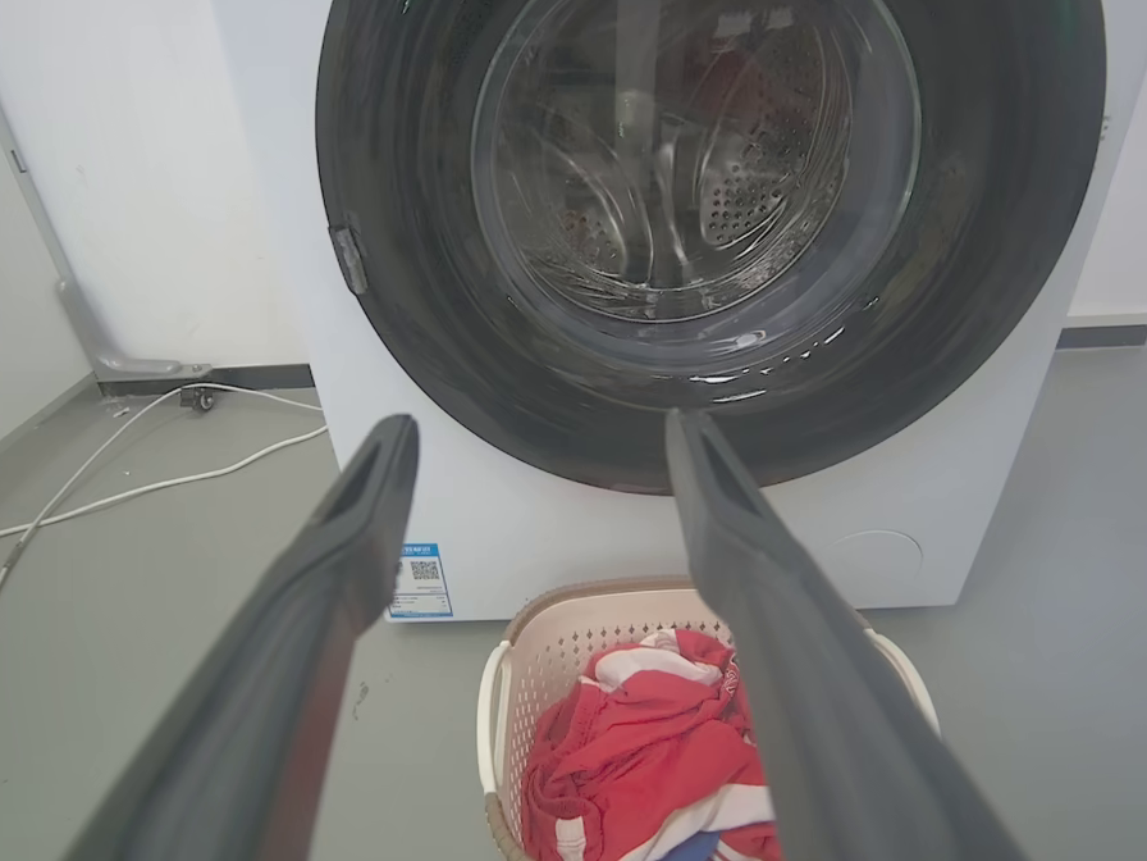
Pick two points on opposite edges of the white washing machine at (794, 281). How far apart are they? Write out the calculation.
Physical size ≈ 59.0 cm
Opposite edges: (296, 281), (1074, 281)
Size in pixels = 1074 - 296 = 778 px
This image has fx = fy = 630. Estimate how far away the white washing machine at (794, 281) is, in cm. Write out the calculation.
Distance from the camera = focal length * physical size / size in pixels = 630 * 59.0 / 778 = 47.8 cm
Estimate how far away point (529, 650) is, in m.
0.531
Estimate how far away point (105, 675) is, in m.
0.674
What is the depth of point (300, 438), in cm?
105.4
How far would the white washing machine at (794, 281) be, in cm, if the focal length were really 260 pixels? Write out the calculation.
Distance from the camera = focal length * physical size / size in pixels = 260 * 59.0 / 778 = 19.7 cm
